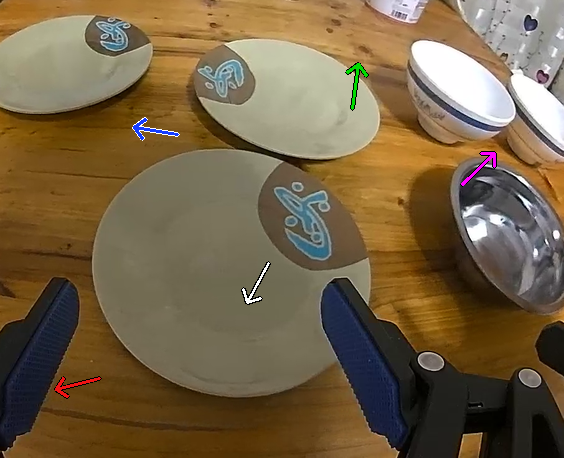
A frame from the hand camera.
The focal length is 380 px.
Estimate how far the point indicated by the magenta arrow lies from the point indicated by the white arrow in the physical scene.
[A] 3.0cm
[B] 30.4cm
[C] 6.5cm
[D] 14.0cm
[B]
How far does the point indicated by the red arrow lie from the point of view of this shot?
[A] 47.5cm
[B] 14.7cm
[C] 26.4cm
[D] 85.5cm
[B]
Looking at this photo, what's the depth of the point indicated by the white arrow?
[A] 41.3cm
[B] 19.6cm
[B]
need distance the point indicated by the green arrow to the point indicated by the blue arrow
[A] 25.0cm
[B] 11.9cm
[A]
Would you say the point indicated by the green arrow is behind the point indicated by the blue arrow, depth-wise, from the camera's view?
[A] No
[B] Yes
[B]
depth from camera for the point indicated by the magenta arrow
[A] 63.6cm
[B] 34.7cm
[B]
